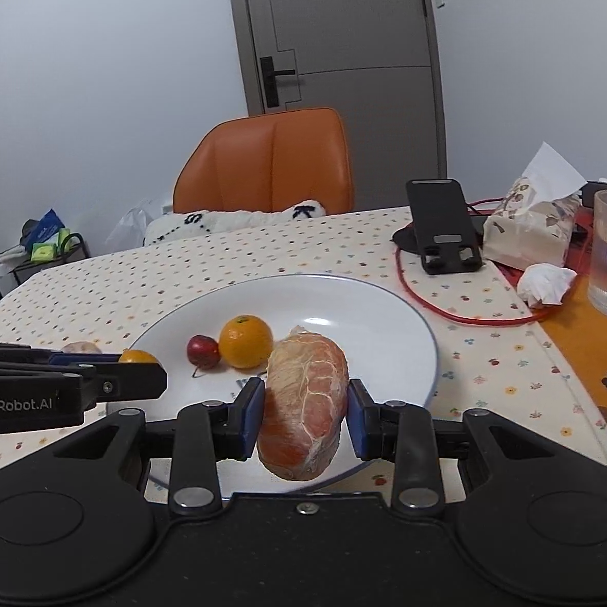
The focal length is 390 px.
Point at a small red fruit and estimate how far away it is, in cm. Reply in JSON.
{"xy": [203, 350], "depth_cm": 26.9}
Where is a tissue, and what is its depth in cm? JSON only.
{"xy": [543, 283], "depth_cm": 27.4}
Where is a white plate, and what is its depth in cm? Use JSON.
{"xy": [386, 341], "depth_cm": 25.6}
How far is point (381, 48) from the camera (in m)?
1.45
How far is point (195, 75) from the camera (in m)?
1.50
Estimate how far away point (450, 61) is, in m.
1.35
